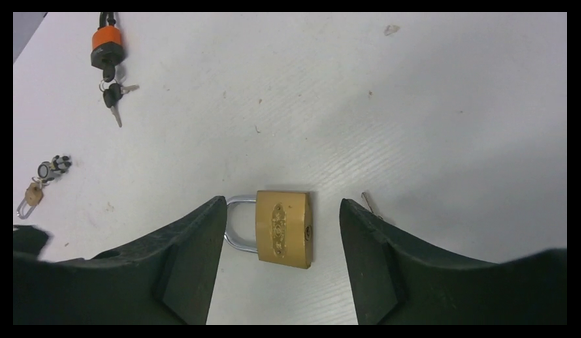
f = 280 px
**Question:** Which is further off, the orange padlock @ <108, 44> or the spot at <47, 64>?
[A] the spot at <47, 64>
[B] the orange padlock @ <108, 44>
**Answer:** A

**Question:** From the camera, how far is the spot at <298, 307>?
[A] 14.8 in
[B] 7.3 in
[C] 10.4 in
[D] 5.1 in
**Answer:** C

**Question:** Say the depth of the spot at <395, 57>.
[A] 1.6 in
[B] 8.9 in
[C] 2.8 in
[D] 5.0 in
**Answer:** B

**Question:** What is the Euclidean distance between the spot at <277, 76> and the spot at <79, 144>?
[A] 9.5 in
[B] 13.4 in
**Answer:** B

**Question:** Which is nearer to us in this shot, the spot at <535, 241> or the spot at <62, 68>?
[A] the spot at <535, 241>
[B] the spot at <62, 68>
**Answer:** A

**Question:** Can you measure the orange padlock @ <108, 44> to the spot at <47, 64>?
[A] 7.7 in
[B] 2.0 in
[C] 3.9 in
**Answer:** A

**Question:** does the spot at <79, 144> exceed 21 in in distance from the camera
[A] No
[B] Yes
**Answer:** A

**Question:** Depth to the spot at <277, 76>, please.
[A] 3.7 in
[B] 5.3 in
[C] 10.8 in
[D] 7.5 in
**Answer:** C

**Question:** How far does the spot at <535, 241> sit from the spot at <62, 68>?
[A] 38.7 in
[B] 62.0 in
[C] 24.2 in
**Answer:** C

